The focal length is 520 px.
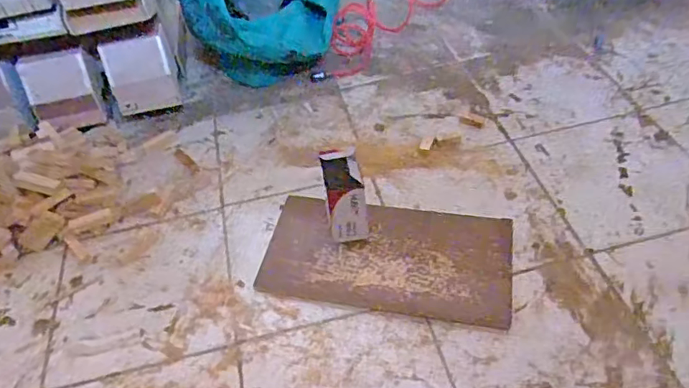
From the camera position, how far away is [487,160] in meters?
1.032

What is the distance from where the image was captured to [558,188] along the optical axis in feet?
3.200

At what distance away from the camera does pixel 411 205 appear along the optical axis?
0.988 m

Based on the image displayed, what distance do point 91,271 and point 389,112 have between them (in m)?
0.681

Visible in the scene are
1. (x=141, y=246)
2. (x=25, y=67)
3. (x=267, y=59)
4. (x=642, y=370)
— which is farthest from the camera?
(x=267, y=59)

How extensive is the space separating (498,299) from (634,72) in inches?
26.43

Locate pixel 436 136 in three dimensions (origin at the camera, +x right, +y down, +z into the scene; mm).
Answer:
(191, -120, 1084)

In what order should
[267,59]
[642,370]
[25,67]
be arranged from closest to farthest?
[642,370], [25,67], [267,59]

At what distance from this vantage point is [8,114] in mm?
1098

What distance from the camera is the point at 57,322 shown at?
0.880 m

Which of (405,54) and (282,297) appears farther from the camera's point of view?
(405,54)

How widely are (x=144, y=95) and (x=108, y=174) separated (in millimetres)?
213

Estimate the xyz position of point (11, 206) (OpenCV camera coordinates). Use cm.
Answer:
(-63.0, 2.4, 99.0)

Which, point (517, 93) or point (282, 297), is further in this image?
point (517, 93)

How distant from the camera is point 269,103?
1239mm

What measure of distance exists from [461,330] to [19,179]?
2.759 ft

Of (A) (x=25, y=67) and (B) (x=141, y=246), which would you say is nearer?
(B) (x=141, y=246)

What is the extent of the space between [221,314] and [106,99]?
0.593 m

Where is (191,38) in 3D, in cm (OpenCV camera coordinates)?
(-37.3, -37.9, 127.3)

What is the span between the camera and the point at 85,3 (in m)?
1.018

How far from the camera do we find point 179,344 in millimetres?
829

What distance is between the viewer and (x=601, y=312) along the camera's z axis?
80.6 cm

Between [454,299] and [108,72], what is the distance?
2.799 ft
